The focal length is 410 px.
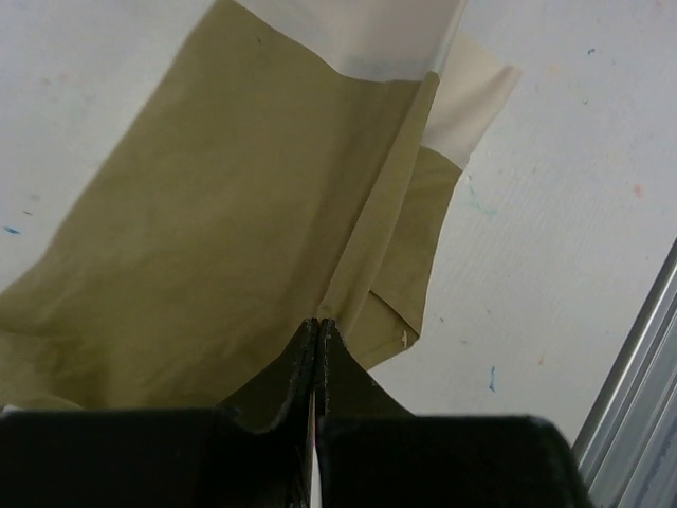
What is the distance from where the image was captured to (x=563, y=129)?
0.840 ft

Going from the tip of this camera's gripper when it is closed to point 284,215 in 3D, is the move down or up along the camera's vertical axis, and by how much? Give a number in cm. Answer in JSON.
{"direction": "up", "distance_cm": 4.6}

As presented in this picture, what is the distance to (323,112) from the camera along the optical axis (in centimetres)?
21.4

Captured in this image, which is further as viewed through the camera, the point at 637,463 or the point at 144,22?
the point at 637,463

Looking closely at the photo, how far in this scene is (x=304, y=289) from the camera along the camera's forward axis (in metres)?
0.208

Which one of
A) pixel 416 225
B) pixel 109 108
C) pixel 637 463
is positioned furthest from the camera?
pixel 637 463

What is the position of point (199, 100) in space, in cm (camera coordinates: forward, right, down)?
(19.8, -7.1, -7.6)

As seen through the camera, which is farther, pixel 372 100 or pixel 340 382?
pixel 372 100

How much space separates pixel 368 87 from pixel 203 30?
0.086m

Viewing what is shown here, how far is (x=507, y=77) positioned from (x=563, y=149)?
0.058 meters

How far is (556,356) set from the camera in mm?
268

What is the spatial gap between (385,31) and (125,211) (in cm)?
16.2

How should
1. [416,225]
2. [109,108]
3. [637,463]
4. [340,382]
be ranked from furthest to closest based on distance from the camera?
1. [637,463]
2. [416,225]
3. [109,108]
4. [340,382]

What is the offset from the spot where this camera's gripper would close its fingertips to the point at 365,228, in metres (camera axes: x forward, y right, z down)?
(0.057, 0.018, -0.039)

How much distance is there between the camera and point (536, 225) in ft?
0.842

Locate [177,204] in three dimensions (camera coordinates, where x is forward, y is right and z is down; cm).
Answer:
(19.7, -8.1, -2.5)

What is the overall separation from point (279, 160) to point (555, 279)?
0.617 feet

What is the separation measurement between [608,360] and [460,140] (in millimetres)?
183

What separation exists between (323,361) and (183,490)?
0.072 m

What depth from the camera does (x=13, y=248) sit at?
189 mm

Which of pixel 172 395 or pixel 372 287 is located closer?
pixel 172 395

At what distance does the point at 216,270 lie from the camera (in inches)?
8.01

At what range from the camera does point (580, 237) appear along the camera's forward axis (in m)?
0.265

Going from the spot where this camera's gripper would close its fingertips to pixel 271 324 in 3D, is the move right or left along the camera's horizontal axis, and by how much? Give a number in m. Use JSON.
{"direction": "left", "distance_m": 0.029}

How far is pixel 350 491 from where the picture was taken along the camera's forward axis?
0.030 m

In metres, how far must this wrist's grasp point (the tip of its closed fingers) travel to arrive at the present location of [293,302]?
0.062

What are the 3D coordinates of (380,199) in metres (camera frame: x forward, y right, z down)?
(0.206, 0.017, -0.029)
